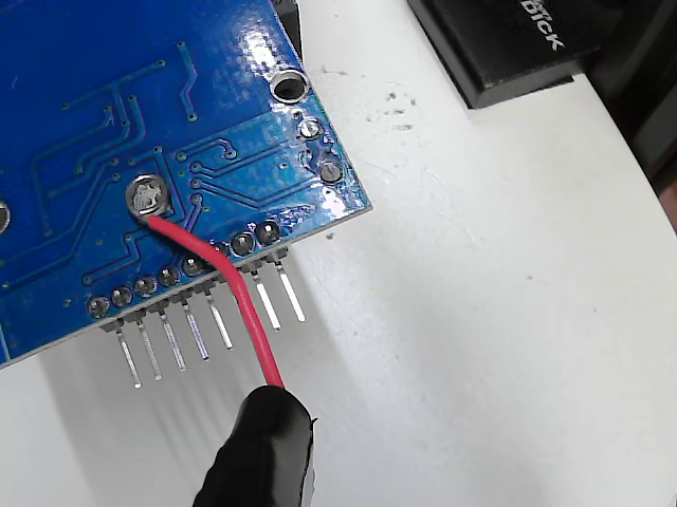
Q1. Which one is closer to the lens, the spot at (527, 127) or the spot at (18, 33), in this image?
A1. the spot at (18, 33)

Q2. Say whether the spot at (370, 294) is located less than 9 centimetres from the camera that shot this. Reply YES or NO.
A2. NO

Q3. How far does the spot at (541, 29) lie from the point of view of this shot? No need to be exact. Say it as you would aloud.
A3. twenty-three centimetres

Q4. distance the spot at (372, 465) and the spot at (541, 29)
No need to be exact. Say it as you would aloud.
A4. fifteen centimetres

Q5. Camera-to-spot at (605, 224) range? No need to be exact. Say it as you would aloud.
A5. twenty-three centimetres

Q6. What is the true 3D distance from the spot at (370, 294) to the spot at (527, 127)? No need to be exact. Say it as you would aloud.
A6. eight centimetres

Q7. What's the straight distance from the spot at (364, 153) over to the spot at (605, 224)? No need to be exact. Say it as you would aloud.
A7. eight centimetres

